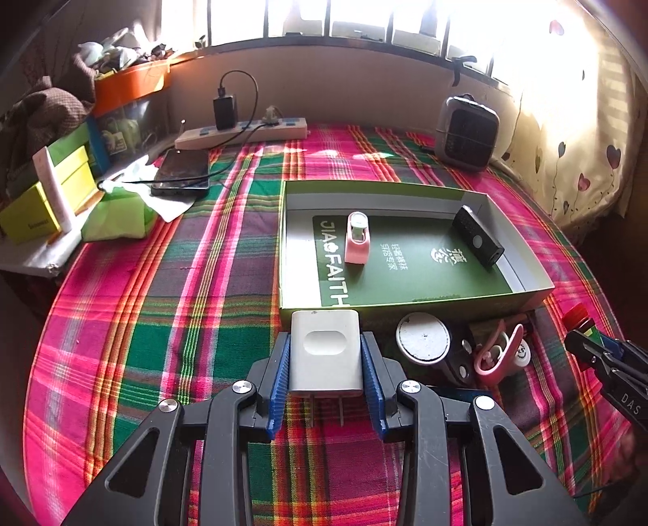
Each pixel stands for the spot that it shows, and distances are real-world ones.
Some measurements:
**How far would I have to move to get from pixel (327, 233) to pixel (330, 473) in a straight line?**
About 0.191 meters, straight-line.

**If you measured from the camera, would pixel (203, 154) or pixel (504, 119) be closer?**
Pixel (203, 154).

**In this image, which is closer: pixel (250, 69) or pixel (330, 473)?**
Pixel (330, 473), it seems.

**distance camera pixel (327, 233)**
I'd say 0.228 meters.

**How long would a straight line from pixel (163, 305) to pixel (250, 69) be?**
It's about 0.550 meters.

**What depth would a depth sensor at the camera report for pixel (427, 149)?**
About 0.419 meters from the camera.

